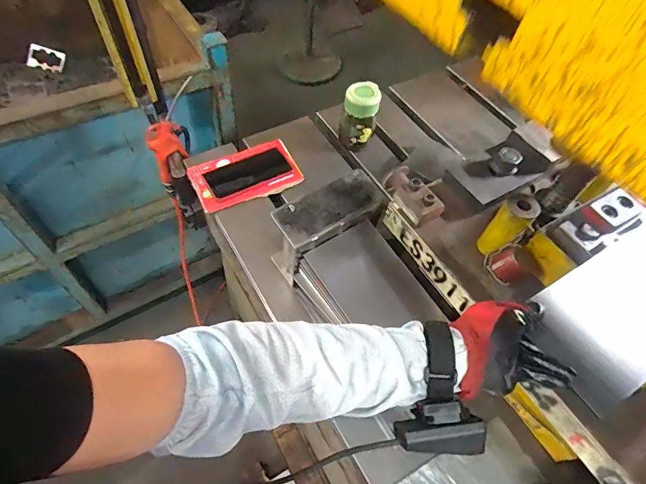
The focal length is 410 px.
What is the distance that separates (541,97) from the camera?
0.722 feet

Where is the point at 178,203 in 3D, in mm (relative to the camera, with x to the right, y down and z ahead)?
(-294, -77, 832)

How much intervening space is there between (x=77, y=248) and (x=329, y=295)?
0.936 m

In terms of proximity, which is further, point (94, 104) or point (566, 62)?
point (94, 104)

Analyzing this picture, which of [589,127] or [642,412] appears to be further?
[642,412]

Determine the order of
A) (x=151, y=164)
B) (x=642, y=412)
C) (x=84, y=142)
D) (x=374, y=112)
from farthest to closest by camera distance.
(x=151, y=164) → (x=84, y=142) → (x=374, y=112) → (x=642, y=412)

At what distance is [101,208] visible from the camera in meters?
1.165

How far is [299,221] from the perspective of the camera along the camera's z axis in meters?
0.603

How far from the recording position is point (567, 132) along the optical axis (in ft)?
0.702

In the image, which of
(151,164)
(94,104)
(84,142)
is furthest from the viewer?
(151,164)

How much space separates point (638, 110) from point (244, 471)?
135.0 cm

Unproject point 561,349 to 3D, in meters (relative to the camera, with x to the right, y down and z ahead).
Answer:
(0.253, 0.114, 0.448)

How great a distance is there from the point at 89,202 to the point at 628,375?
120.9 centimetres

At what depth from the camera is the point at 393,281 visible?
0.628 meters

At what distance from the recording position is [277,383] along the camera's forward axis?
0.320 m

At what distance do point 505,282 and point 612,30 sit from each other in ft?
1.401

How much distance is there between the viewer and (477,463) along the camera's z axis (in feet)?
1.815

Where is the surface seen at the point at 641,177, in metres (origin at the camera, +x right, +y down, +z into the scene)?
(0.146, -0.029, 0.194)

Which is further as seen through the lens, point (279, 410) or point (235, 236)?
point (235, 236)

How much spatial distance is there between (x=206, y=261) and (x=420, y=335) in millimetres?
1477

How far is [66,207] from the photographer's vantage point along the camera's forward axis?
1.101 meters

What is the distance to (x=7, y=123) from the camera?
32.72 inches

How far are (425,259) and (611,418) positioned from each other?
0.938ft
